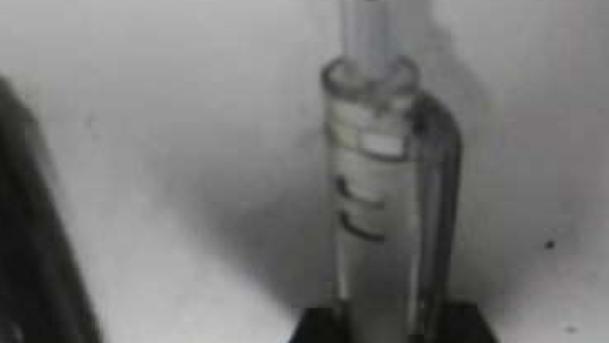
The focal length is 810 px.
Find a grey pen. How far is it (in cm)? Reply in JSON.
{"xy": [391, 137], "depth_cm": 9.3}
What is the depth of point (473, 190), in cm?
10.7
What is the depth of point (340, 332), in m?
0.109
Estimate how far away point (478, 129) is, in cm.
10.2
